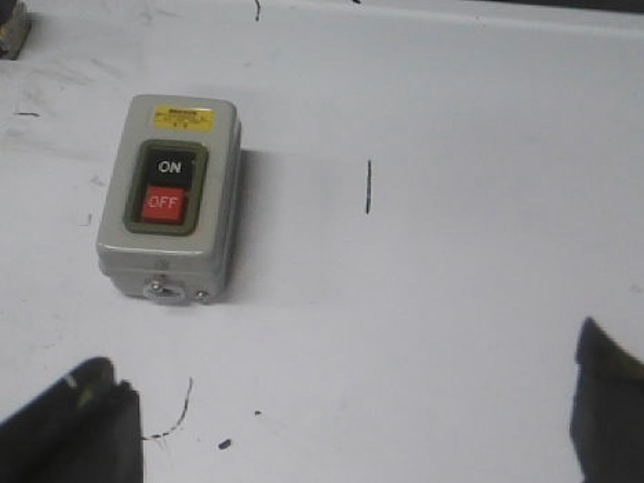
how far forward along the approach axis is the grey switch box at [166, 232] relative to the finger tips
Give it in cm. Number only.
19

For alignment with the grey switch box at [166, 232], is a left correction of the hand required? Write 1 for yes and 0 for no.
1

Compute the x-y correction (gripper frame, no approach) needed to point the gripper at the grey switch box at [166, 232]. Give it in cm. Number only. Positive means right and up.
(-8, -5)

